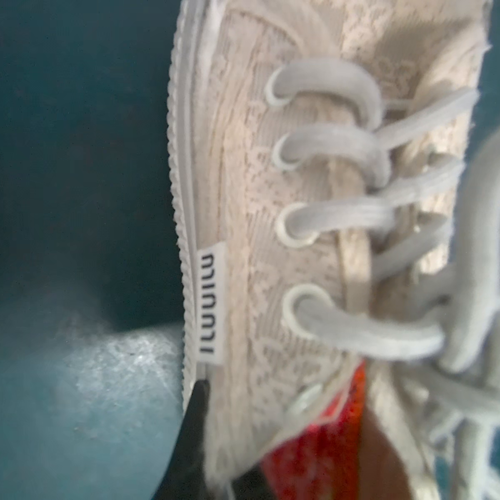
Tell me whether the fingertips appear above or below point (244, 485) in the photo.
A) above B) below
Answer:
A
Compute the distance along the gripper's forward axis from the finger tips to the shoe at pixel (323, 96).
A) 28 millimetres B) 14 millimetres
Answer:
A
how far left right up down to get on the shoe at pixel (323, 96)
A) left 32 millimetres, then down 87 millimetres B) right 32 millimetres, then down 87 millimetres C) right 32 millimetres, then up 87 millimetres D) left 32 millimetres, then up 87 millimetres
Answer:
C
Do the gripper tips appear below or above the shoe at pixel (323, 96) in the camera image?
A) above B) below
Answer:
B
